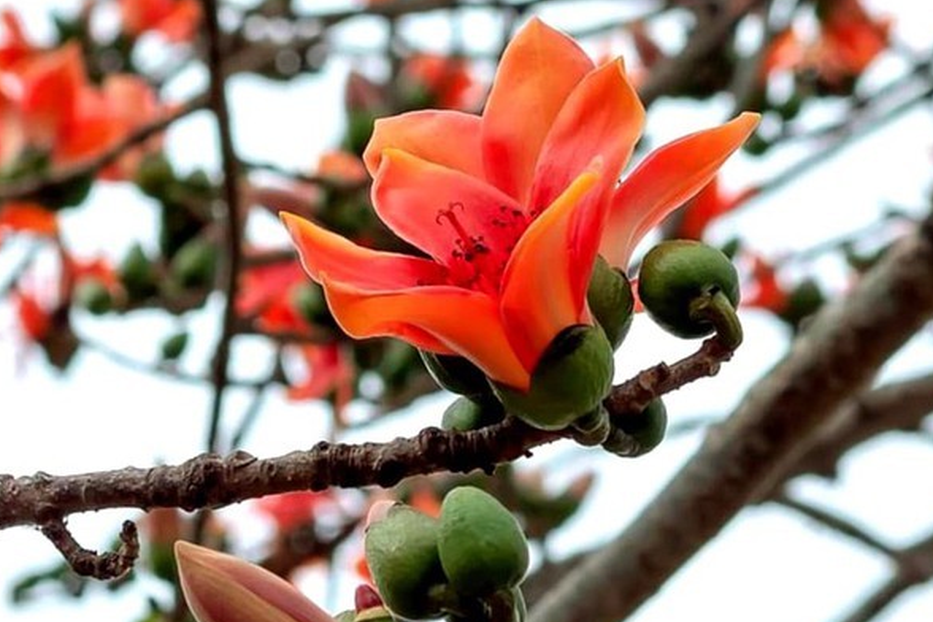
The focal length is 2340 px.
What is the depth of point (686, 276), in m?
0.568
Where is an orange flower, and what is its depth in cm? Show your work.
Position in the image: (506, 207)
Edges: (340, 321), (754, 116)
Apparent size = √((754 - 340)² + (321 - 116)²) = 462 px
Physical size ≈ 11.4 cm
Distance from the camera = focal length × physical size / apparent size = 2340 × 11.4 / 462 = 57.7 cm
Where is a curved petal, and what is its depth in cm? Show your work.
Position in the image: (433, 324)
Edges: (326, 292), (529, 372)
Apparent size = √((529 - 326)² + (372 - 292)²) = 218 px
Physical size ≈ 5.1 cm
Distance from the camera = focal length × physical size / apparent size = 2340 × 5.1 / 218 = 54.7 cm
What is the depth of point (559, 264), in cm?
55.0
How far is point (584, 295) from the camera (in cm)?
56.4
